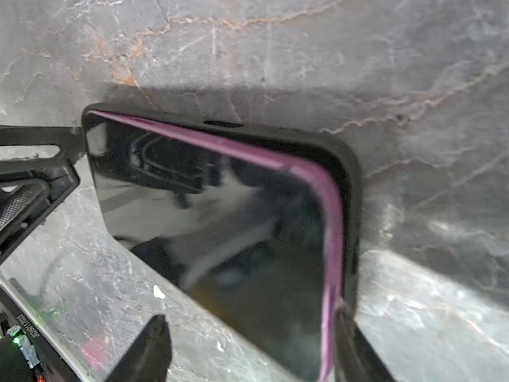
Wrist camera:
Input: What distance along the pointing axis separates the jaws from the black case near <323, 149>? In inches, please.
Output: 1.2 in.
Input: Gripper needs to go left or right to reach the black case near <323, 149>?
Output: Right.
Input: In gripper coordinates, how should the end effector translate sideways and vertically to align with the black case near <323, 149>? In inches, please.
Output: Right: 1.0 in and up: 1.5 in.
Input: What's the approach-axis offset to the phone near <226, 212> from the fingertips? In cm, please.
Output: 4.1 cm.
